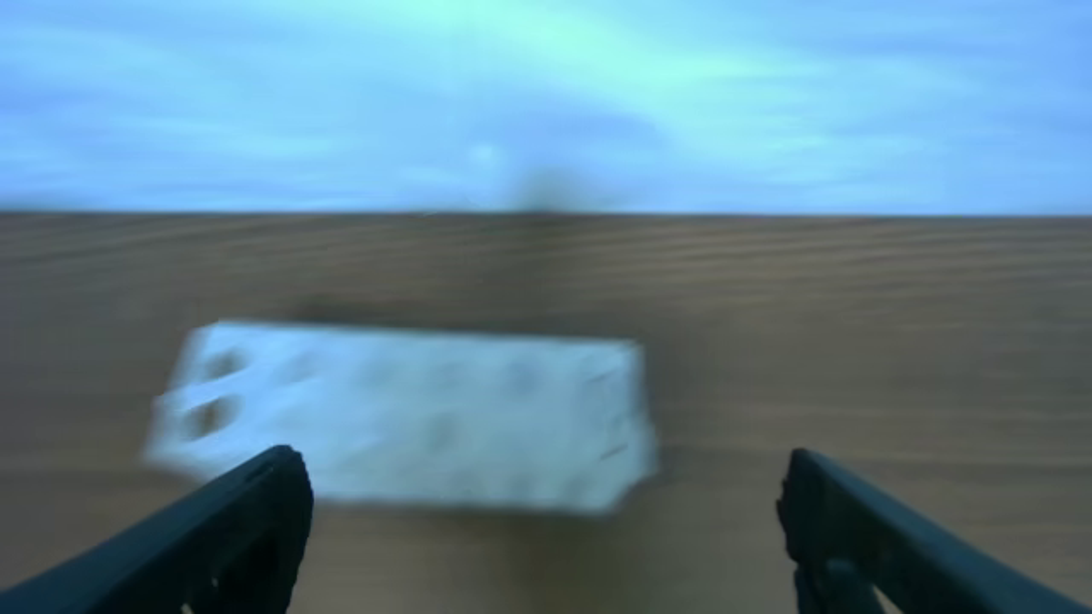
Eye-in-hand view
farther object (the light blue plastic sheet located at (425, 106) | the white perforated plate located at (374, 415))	the light blue plastic sheet
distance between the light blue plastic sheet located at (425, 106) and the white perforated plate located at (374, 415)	17 centimetres
